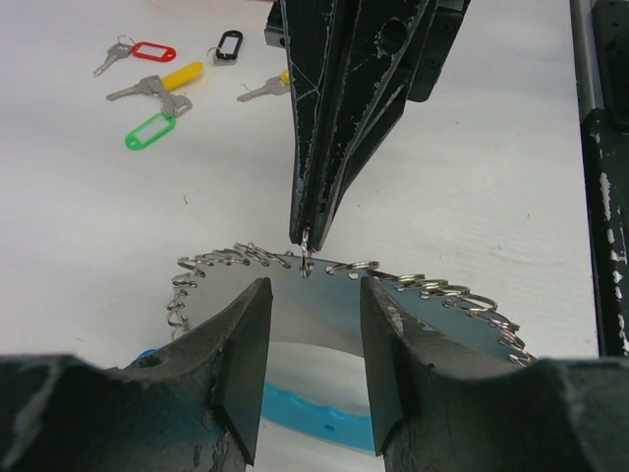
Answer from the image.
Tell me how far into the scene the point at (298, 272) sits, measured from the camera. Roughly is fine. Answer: 17 cm.
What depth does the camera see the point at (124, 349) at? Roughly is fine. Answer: 24 cm.
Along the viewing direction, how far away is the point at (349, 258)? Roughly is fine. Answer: 27 cm.
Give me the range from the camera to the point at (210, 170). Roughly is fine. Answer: 32 cm.
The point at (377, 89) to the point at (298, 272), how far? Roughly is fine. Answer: 9 cm.
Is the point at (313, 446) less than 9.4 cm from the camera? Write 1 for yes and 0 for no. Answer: 0
